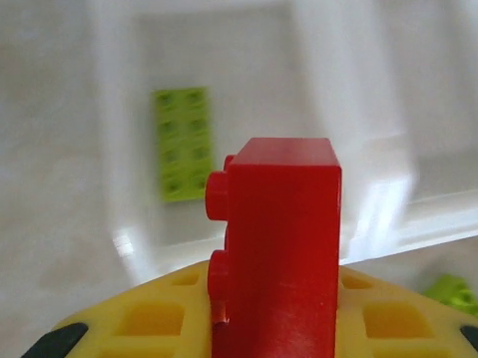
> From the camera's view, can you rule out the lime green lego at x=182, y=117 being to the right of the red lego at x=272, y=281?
yes
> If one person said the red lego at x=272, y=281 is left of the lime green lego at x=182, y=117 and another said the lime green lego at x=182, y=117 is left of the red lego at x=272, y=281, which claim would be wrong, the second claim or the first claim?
the first claim
